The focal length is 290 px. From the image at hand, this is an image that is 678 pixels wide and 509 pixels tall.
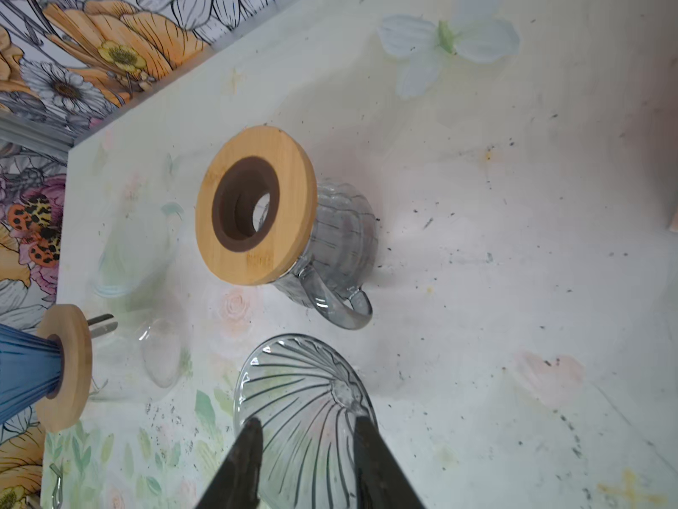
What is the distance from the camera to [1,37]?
0.382 meters

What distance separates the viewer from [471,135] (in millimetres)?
237

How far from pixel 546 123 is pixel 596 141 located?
0.099 ft

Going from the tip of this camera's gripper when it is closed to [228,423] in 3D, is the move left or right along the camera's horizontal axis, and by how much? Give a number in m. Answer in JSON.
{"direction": "left", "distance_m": 0.115}

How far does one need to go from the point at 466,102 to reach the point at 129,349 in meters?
0.518

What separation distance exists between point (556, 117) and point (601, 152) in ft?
0.113

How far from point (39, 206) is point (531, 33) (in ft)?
2.922

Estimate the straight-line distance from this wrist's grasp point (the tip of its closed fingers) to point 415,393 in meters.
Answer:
0.163

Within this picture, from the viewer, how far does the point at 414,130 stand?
25.7cm

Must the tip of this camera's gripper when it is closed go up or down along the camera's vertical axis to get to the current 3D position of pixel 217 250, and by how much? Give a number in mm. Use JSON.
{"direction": "up", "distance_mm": 58}

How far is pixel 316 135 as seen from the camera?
0.301 meters

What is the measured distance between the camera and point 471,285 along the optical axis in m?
0.224

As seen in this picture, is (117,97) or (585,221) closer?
(585,221)

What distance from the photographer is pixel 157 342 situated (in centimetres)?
37.7

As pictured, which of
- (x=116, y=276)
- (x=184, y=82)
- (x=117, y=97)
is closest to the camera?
(x=184, y=82)

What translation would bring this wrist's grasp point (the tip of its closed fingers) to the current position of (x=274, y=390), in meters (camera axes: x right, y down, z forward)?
(-0.038, 0.043, 0.121)

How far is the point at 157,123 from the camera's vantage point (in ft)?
1.437

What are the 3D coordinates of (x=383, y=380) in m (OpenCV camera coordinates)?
(0.036, 0.100, 0.241)

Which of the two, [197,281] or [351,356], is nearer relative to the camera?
[351,356]

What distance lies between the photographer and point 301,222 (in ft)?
0.536

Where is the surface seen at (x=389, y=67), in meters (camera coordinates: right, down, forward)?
(0.043, -0.158, 0.275)

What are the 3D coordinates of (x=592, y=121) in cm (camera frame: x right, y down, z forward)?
(16.1, -7.9, 20.8)

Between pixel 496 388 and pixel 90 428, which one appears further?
pixel 90 428

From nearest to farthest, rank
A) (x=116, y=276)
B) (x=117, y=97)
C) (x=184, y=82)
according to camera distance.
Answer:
(x=184, y=82), (x=116, y=276), (x=117, y=97)

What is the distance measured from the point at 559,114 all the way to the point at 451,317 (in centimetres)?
14.8

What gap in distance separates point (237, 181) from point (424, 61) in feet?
0.620

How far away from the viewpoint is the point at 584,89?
212 millimetres
